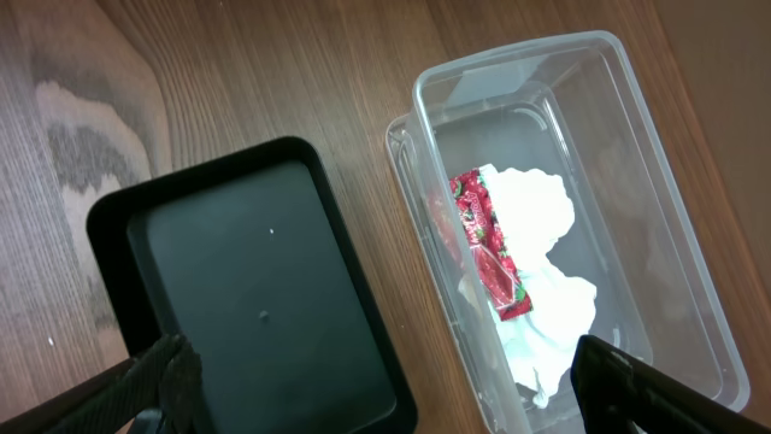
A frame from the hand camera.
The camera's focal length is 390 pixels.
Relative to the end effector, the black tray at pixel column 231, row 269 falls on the left.
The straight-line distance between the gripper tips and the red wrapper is 269 millimetres.
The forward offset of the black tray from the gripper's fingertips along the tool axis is 221 millimetres.
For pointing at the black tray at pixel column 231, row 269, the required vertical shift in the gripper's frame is down.
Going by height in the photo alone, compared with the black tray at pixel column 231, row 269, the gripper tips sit lower.
